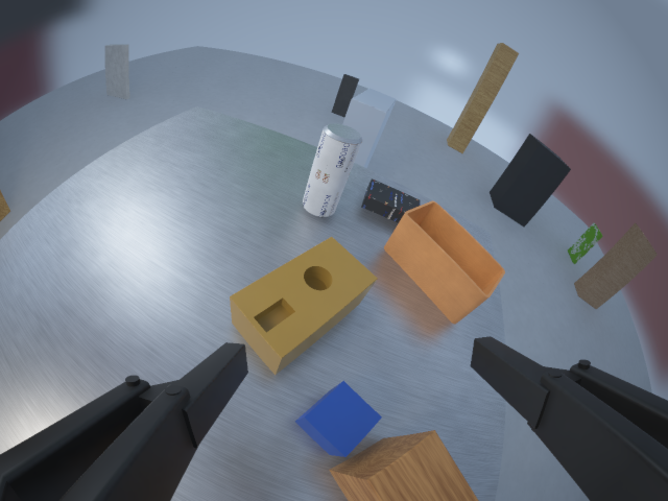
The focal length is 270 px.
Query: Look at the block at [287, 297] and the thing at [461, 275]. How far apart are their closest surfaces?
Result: 99 millimeters
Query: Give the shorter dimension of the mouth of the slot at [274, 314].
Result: 17 millimeters
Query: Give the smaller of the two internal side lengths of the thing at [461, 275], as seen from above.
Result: 82 millimeters
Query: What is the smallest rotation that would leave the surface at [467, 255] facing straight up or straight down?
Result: 90 degrees
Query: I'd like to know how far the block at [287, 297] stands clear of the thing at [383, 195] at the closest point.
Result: 156 millimeters
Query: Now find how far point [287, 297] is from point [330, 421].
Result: 112 millimeters
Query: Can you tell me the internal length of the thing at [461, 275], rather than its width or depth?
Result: 151 millimeters
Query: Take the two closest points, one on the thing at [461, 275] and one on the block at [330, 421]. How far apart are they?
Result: 191 millimeters
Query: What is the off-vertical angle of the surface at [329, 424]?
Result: 90 degrees
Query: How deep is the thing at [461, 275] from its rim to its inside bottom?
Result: 68 millimeters
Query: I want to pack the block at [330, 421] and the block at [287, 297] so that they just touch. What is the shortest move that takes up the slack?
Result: 46 millimeters
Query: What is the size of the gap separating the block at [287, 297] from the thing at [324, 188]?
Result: 89 millimeters
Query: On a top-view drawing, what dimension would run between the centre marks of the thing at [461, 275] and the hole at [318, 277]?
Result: 209 millimeters
